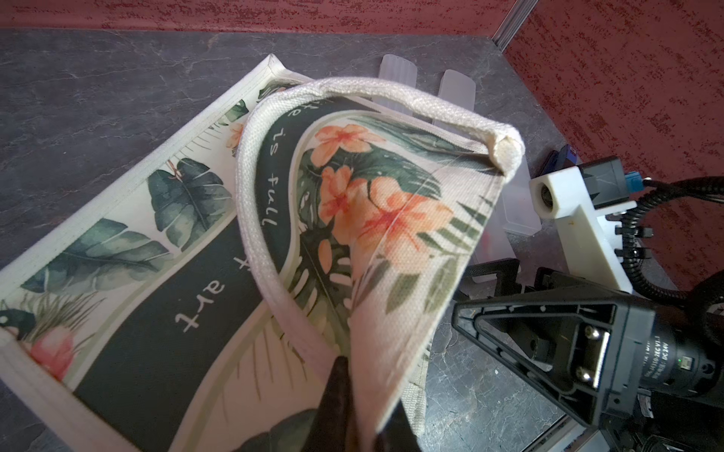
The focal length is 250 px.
Which lies at the greater depth: the spot at <382, 41> or the spot at <269, 230>? Reply in plain English.
When the spot at <382, 41> and the spot at <269, 230> are compared by camera distance, the farther is the spot at <382, 41>.

How far are the spot at <155, 72> and the spot at <179, 174> from each other? Reply in plain English.
The distance separating the spot at <155, 72> and the spot at <179, 174> is roughly 9 inches.

Need depth of the spot at <155, 72> from the camera. Reply in plain English.
The distance from the camera to the spot at <155, 72> is 15 inches.

Along the optical axis, what's the offset from the spot at <179, 174> to the spot at <142, 87>? Reply in plain English.
Taking the spot at <179, 174> as the reference, the spot at <142, 87> is farther away by 4 inches.

How much deeper does the spot at <529, 130> sit in the image than the spot at <80, 186>? Reply in plain English.
Seen from the camera, the spot at <529, 130> lies further off than the spot at <80, 186> by about 11 inches.

What distance is there between the spot at <142, 87> and the spot at <529, 130>? Reply in plain English.
The distance of the spot at <142, 87> from the spot at <529, 130> is about 28 inches.

